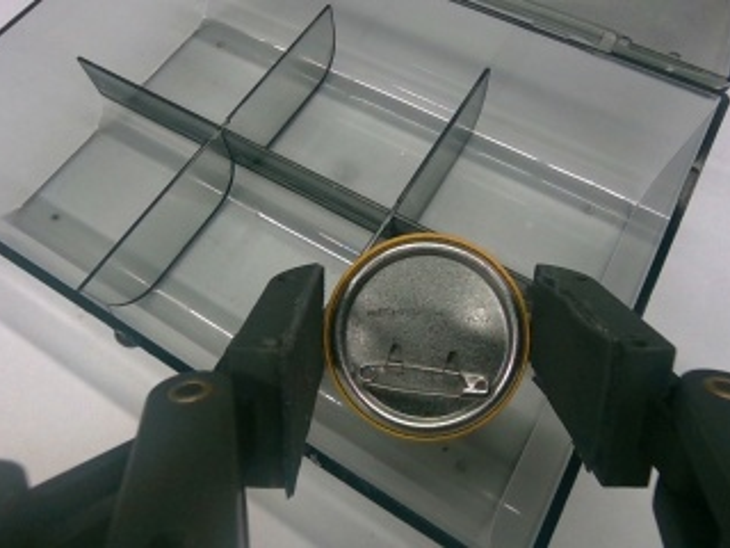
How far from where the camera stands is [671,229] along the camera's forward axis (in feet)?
0.34

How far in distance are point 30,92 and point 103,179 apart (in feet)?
0.19

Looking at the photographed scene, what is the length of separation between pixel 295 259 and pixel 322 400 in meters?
0.04

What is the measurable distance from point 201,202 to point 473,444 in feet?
0.35

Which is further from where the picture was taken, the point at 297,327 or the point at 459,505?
the point at 459,505

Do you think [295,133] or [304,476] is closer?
[304,476]

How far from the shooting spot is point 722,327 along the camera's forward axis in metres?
0.14

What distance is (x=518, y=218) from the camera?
15.4 centimetres

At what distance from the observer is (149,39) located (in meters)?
0.20

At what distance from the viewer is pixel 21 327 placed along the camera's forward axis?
15.5 cm

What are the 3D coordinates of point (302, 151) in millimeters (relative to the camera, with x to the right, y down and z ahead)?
(-21, -42, 171)

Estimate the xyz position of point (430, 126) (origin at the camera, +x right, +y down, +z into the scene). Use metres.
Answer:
(0.023, -0.051, 0.172)

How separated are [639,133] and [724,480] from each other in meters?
0.14

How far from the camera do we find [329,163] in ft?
0.55

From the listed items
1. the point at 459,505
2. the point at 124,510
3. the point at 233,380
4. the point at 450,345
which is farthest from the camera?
the point at 459,505

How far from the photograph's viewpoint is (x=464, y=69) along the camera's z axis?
180 millimetres

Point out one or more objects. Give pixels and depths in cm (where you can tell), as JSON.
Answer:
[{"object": "badge", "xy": [427, 332], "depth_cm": 9.2}, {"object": "clear box", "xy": [587, 181]}]

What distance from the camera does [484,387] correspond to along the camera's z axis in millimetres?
90
